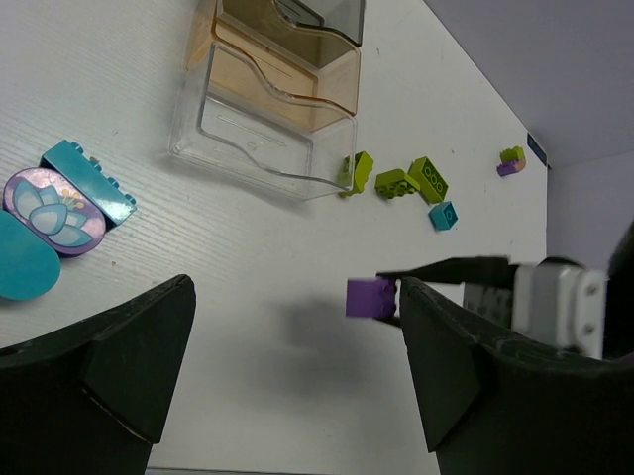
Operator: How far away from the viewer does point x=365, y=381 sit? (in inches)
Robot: Around 17.6 inches
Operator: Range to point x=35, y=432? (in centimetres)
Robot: Around 6.5 centimetres
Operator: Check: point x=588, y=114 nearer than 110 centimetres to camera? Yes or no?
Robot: Yes
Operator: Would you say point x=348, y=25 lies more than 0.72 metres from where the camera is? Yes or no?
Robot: No
